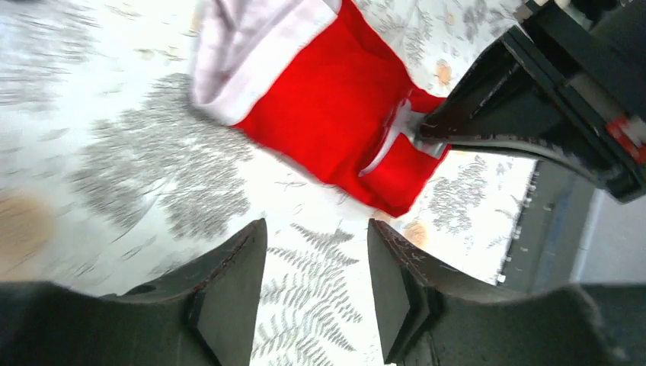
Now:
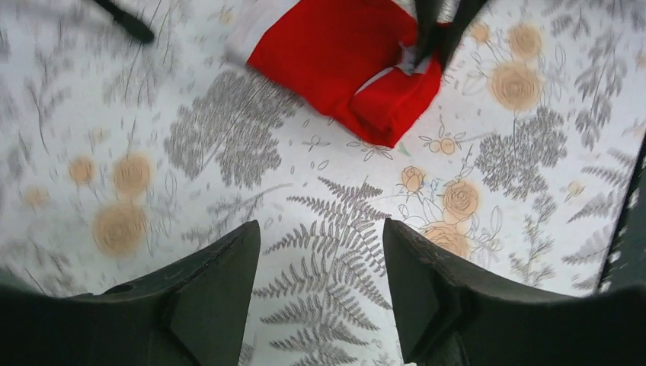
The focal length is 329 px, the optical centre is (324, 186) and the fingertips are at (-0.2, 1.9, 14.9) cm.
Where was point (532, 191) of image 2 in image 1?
[464, 229]
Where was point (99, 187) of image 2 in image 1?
out of view
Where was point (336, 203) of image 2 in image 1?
[309, 252]
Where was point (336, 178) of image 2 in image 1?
[310, 225]
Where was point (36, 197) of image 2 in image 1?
out of view
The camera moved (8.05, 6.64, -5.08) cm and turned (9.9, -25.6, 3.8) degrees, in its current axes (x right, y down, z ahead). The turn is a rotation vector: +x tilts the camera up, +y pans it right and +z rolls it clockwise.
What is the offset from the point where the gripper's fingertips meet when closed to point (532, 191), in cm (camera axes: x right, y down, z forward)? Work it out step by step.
Match in image 1: (464, 229)
Lens distortion: small
With the camera's turn undone = (464, 229) rotated by (-9.9, 25.6, -3.8) degrees = (719, 300)
Parallax in x = 719 - 532 = 187 px
Pixels from centre = 719 - 324 = 395 px
Depth = (focal length * move right - pixels from centre * move ahead) / parallax = (329 * 8.05 - 395 * (-5.08)) / 187 = (2648.45 - (-2006.6)) / 187 = 4655.05 / 187 = 24.9 cm
Right of the camera ~ 16.0 cm
Down from the camera ~ 0.4 cm
Offset = (right, down, depth) - fingertips = (16.0, 0.4, 24.9) - (-0.2, 1.9, 14.9) = (16.2, -1.5, 10.0) cm
Between the fingers? no
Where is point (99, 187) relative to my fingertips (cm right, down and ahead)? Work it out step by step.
Match in image 1: out of view, so can't triangulate
Depth ~ 24.5 cm
Right of the camera ~ -17.0 cm
Down from the camera ~ 0.1 cm
Offset = (right, down, depth) - fingertips = (-17.0, 0.1, 24.5) - (-0.2, 1.9, 14.9) = (-16.8, -1.8, 9.6) cm
Between the fingers? no
